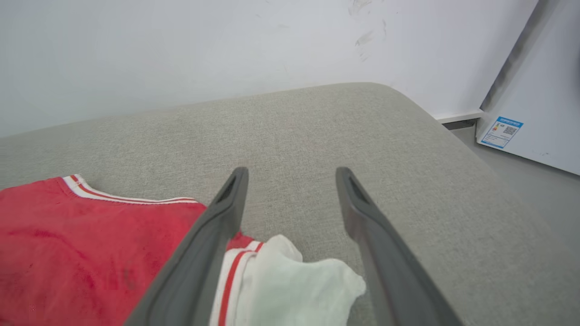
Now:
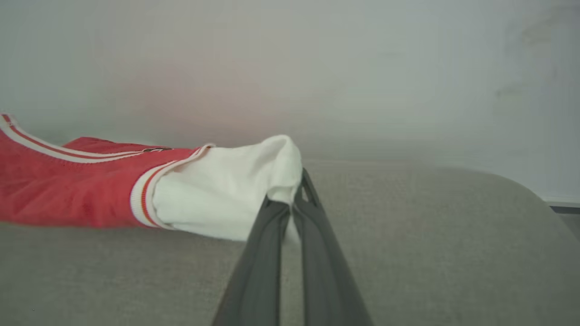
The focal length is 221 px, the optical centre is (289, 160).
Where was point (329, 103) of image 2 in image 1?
[261, 66]
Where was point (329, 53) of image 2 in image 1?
[252, 26]
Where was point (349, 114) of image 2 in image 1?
[278, 72]
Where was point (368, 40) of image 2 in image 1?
[274, 14]
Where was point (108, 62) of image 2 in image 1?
[85, 57]
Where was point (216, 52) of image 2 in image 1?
[173, 36]
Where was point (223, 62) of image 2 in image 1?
[179, 44]
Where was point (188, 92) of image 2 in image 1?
[154, 73]
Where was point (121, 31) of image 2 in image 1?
[98, 29]
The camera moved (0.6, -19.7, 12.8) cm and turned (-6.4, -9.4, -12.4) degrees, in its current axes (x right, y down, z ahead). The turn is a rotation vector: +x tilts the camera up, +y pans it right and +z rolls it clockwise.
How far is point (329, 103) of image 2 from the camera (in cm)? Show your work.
In image 1: (261, 66)
Lens distortion: small
Without the rotation = (261, 66) rotated by (6.4, 9.4, 12.4) degrees = (321, 35)
Disparity in y = 35 - 103 = -68 px
Pixels from centre = 35 - 160 = -125 px
Depth = (focal length * move down - pixels from centre * move ahead) / disparity = (221 * (-19.7) - (-125) * 12.8) / (-68) = (-4353.7 - (-1600)) / (-68) = -2753.7 / (-68) = 40.5 cm
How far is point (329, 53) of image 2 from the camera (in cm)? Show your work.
In image 1: (252, 26)
Lens distortion: small
Without the rotation = (252, 26) rotated by (6.4, 9.4, 12.4) degrees = (321, -11)
Disparity in y = -11 - 53 = -64 px
Pixels from centre = -11 - 160 = -171 px
Depth = (focal length * move down - pixels from centre * move ahead) / disparity = (221 * (-19.7) - (-171) * 12.8) / (-64) = (-4353.7 - (-2188.8)) / (-64) = -2164.9 / (-64) = 33.8 cm
